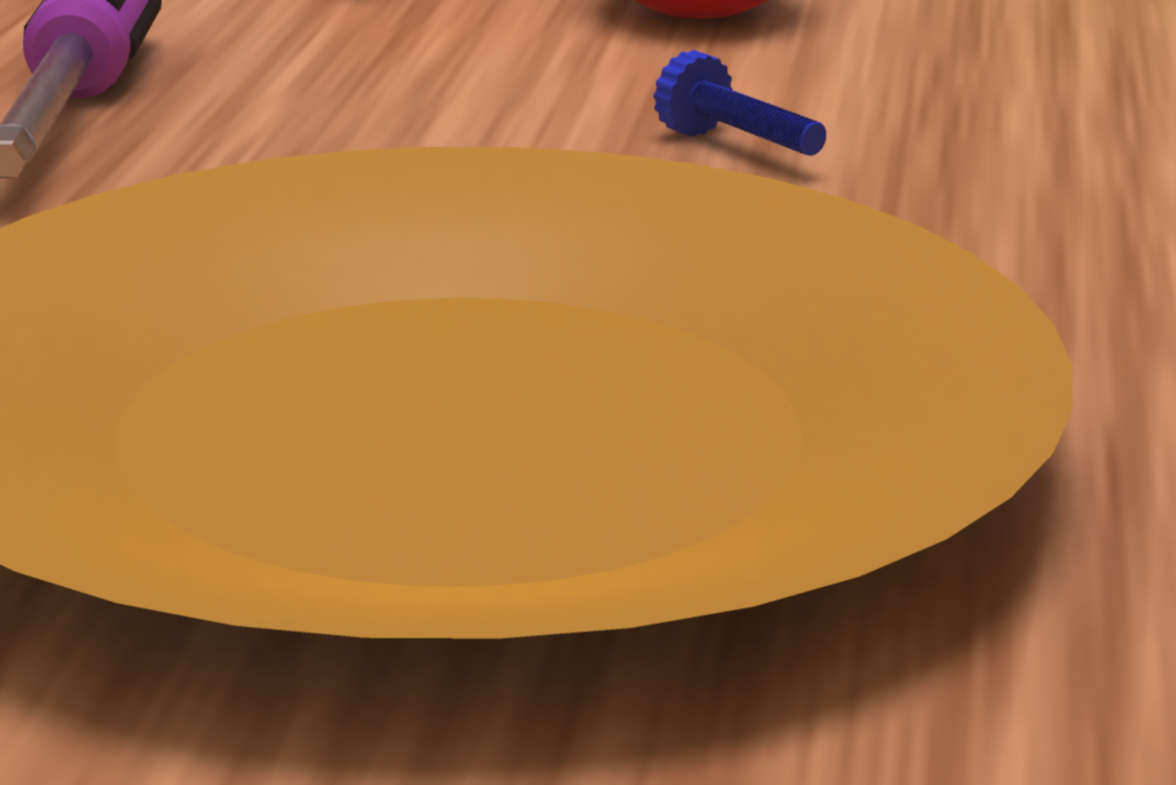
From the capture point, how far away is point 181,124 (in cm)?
60.9

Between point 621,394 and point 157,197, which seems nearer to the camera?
point 621,394

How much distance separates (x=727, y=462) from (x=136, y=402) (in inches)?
4.12

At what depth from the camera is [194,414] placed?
0.450m

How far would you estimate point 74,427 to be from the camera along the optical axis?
43.8cm

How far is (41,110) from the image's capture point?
1.851 ft

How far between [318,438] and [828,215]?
0.119 metres

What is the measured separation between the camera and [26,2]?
704 mm

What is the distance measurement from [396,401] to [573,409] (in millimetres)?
31

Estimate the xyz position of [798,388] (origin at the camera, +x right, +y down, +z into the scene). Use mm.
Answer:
(37, -1, 460)

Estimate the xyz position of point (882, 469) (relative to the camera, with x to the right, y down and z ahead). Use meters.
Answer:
(0.047, 0.012, 0.418)

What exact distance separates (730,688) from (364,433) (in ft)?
0.319

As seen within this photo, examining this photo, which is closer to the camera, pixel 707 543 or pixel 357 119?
pixel 707 543

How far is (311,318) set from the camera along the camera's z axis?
49.0 cm

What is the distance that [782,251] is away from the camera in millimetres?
498

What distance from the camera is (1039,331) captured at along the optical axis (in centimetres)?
44.7
